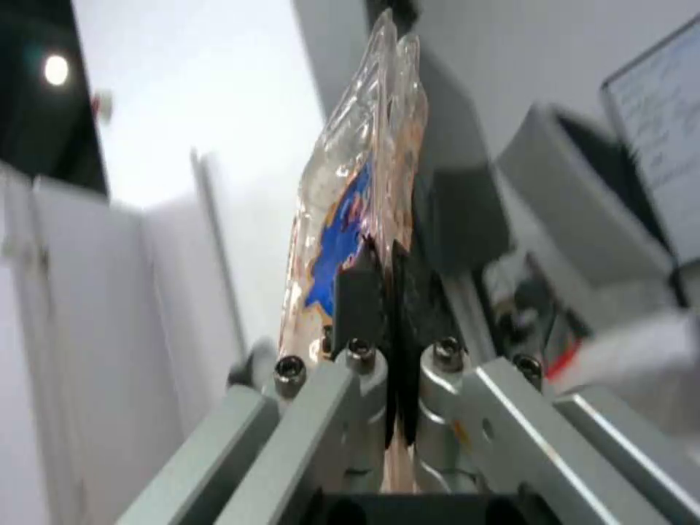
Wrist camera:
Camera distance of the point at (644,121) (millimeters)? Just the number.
2116
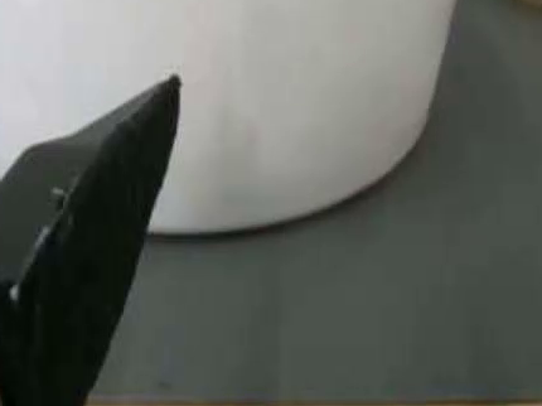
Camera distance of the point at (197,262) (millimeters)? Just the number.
198
